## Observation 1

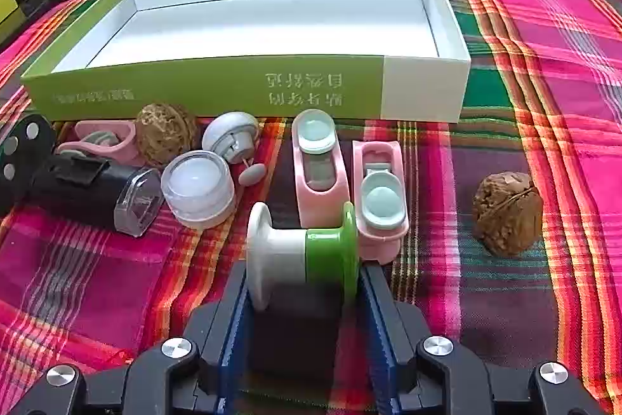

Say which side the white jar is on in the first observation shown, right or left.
Left.
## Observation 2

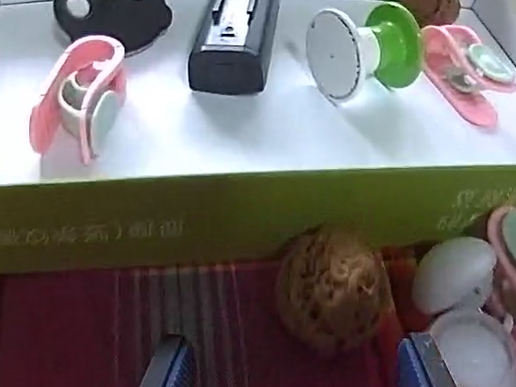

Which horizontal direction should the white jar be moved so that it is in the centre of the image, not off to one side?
Left.
